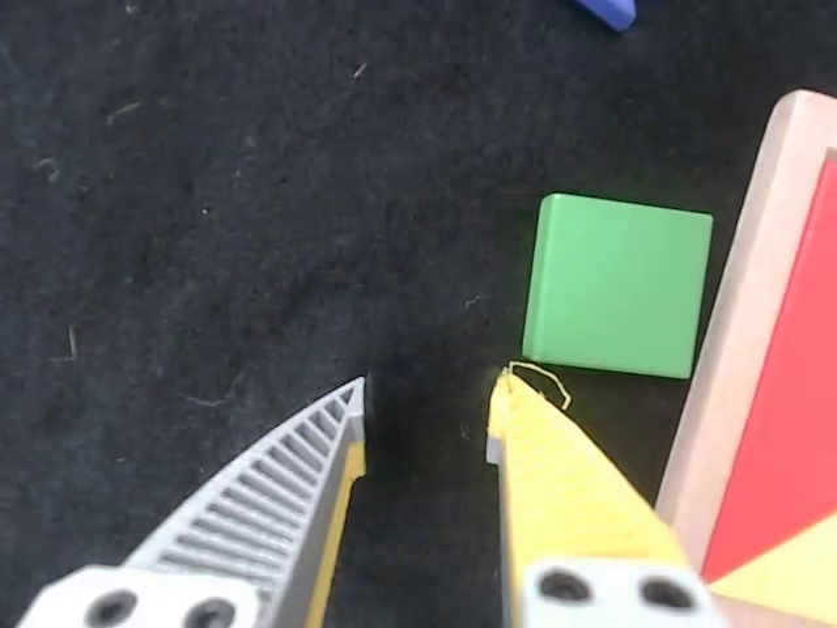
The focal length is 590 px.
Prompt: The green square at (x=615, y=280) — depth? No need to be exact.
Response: 12 cm

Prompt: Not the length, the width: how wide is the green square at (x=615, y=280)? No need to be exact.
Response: 4 cm

